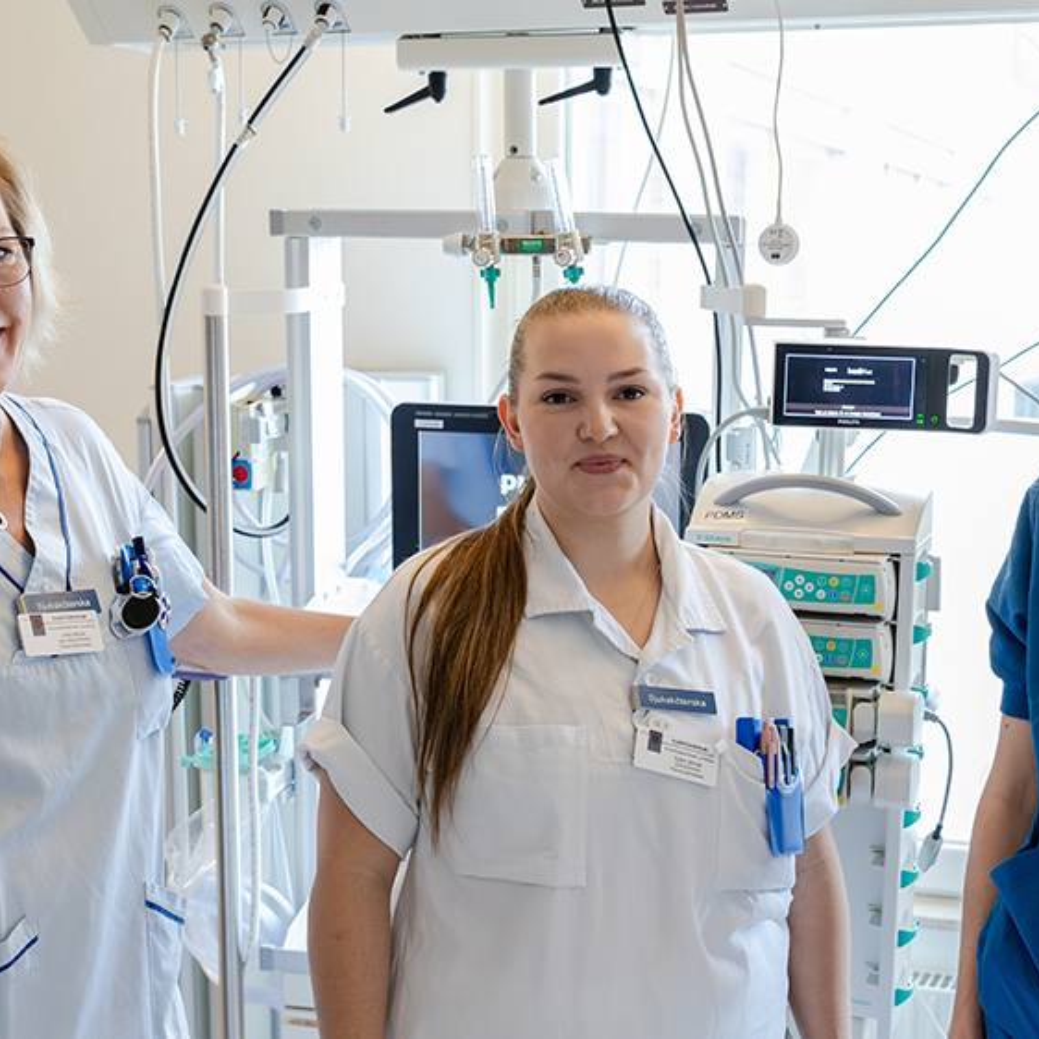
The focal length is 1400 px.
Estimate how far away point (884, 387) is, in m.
1.866
